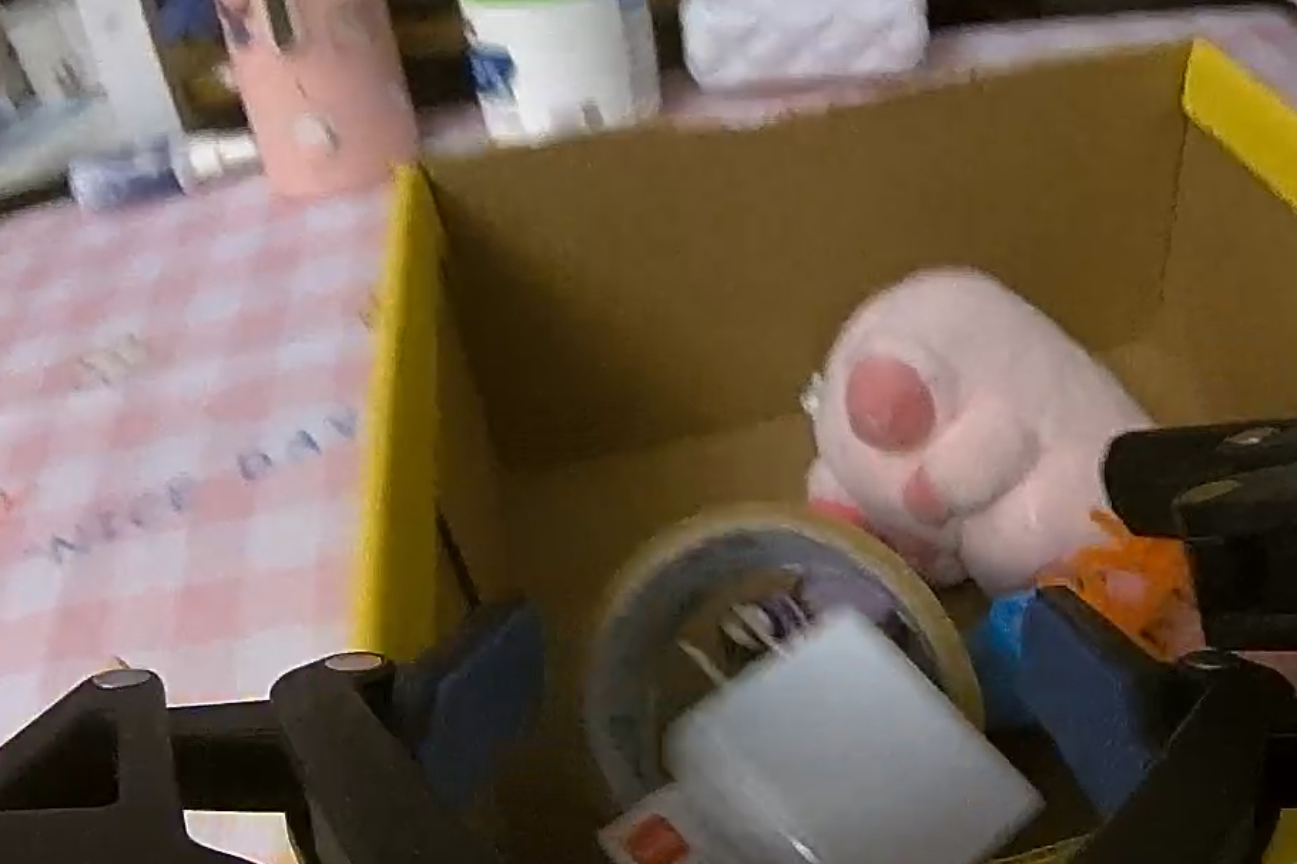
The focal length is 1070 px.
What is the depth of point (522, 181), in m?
0.286
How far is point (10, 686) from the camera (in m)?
0.279
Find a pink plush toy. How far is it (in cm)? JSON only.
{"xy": [967, 427], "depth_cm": 26.2}
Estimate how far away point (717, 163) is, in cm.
29.6
